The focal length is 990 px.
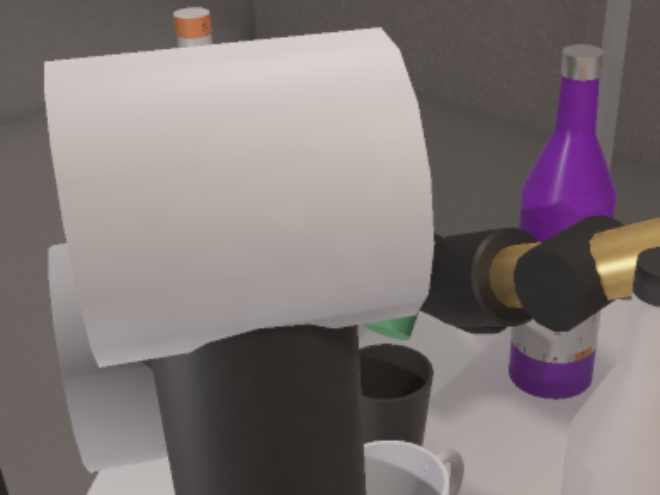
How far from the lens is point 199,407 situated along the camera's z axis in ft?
0.974

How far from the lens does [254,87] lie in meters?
0.265

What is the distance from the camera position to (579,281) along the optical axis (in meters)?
0.614

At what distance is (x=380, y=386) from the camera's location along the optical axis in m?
0.777

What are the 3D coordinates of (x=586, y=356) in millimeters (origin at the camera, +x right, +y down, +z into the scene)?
(222, 94, 843)

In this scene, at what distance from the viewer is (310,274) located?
0.873 ft

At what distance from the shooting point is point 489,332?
0.801 metres

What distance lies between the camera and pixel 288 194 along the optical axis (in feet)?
0.842

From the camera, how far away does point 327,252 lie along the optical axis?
0.263m

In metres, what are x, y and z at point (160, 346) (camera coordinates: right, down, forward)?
(-0.047, 0.028, 0.277)

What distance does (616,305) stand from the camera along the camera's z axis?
98.2 centimetres
